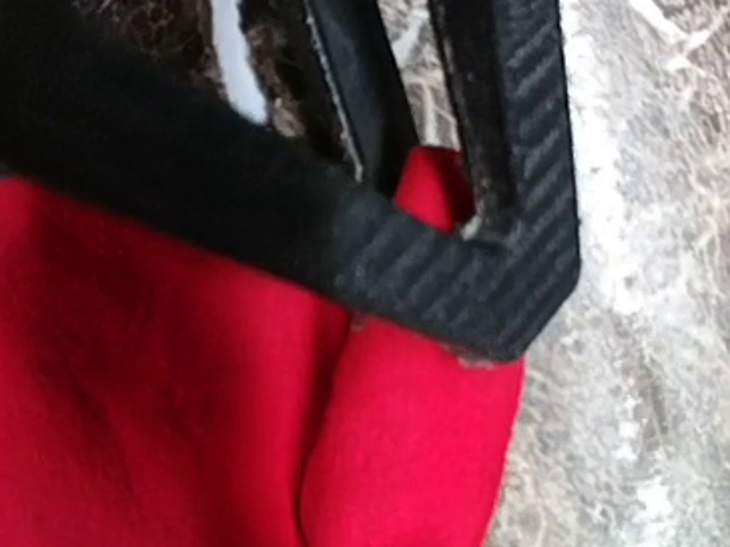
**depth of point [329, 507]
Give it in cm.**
About 8.4 cm

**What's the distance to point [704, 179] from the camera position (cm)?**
About 10.3 cm

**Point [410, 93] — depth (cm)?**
About 10.8 cm

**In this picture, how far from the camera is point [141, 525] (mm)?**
About 102 mm

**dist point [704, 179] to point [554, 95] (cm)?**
About 5.8 cm

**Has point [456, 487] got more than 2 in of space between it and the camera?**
Yes

